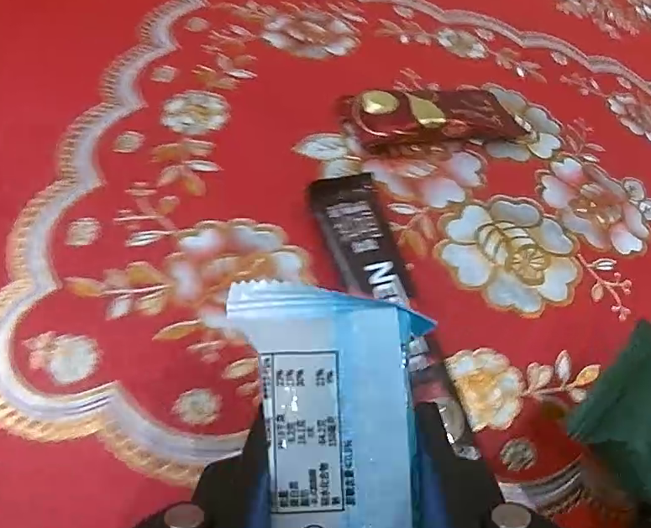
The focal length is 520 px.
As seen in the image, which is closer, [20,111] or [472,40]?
[20,111]

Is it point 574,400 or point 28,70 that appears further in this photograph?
point 28,70

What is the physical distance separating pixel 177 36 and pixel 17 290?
0.151m

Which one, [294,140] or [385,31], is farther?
[385,31]

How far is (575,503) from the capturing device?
0.143 metres

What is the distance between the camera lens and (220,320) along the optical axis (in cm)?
16.1

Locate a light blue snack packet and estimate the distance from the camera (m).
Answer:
(331, 463), 0.094 m

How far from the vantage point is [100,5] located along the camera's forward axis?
0.247m

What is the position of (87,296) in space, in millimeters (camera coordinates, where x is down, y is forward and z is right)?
(10, 158, -79)

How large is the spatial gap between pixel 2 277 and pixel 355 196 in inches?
5.15

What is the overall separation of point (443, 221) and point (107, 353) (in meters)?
0.130

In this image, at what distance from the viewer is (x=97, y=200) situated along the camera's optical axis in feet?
0.585

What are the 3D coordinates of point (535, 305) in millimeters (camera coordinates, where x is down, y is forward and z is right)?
(15, 181, 78)

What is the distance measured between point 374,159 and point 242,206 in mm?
58

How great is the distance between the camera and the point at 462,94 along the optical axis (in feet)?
0.758

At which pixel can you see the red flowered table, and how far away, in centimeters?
(58, 60), 21.9 centimeters

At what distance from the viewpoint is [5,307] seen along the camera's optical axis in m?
0.152

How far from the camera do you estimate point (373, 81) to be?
0.234 metres

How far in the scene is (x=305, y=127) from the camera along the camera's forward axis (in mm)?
210
